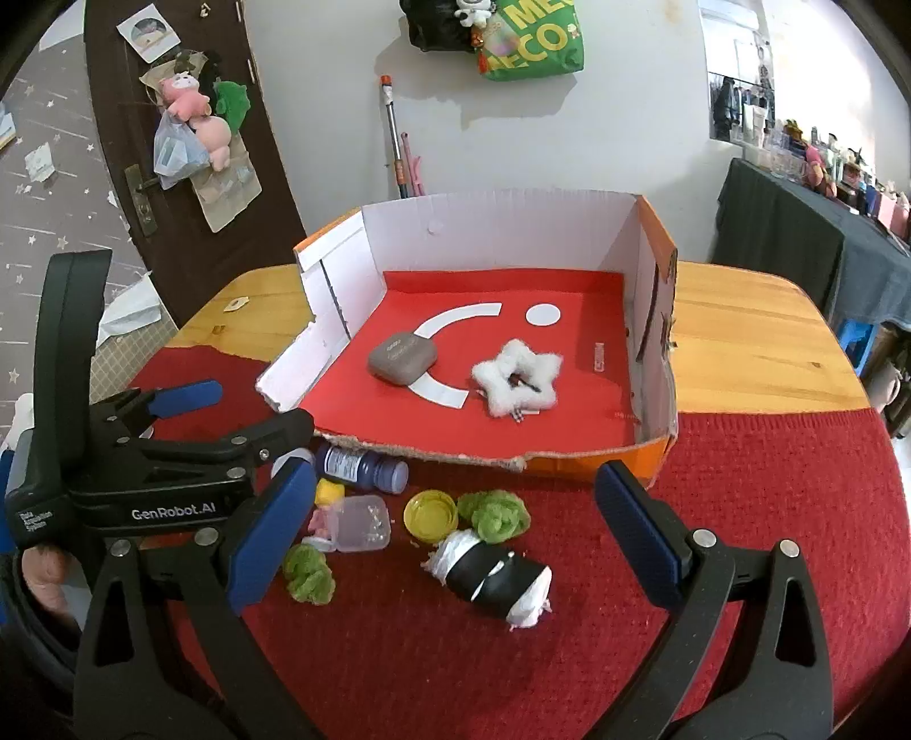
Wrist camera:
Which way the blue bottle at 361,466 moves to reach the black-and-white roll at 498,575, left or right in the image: right.
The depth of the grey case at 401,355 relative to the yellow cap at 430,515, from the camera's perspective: farther.
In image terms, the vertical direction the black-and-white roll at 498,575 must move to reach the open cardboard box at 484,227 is up.
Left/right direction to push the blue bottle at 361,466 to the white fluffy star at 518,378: right.
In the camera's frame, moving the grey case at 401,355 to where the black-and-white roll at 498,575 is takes 62 millimetres right, 107 millimetres down and 134 millimetres back.
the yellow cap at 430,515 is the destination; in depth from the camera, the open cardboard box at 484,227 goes closer
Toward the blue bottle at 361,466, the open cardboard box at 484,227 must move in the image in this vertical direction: down.
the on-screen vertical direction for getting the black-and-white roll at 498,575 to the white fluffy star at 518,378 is up
